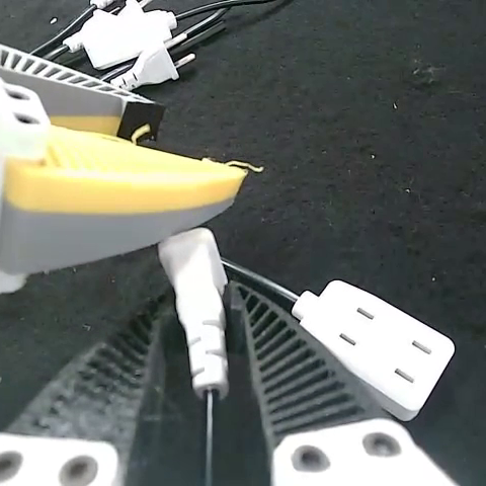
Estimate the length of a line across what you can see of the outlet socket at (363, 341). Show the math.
True span ≈ 5.6 cm
Edge pixels: (297, 300), (435, 385)
Span in the image = √((435 - 297)² + (385 - 300)²) = 162 px
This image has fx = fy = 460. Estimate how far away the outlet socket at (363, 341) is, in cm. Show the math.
Distance from the camera = focal length × true span / span in the image = 460 × 5.6 / 162 = 15.9 cm
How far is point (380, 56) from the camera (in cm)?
28.0
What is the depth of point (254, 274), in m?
0.198
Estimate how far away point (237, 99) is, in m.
0.266
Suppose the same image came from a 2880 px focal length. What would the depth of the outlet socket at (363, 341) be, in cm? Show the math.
Distance from the camera = focal length × true span / span in the image = 2880 × 5.6 / 162 = 99.6 cm
